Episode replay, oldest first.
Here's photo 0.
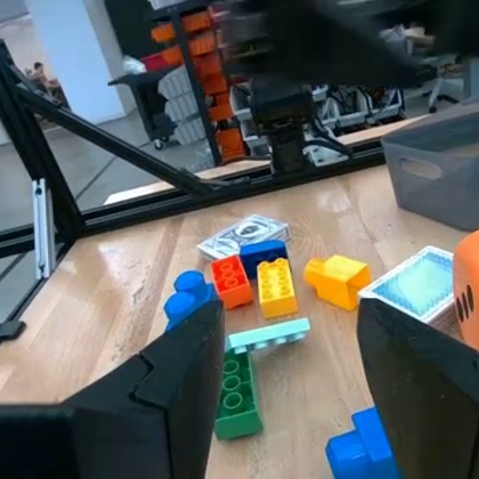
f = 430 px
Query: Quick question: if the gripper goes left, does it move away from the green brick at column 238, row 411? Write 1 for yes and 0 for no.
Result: 0
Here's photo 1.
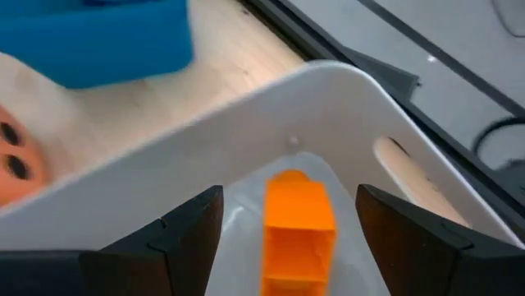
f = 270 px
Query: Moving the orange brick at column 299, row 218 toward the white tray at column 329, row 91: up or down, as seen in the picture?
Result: up
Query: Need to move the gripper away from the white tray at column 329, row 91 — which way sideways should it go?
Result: left
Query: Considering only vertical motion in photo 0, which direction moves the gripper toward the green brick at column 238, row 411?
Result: down
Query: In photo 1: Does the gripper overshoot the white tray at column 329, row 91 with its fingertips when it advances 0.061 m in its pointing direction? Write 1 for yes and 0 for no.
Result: 1
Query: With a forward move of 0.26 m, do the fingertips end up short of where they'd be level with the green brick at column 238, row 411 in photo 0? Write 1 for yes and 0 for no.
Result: 0
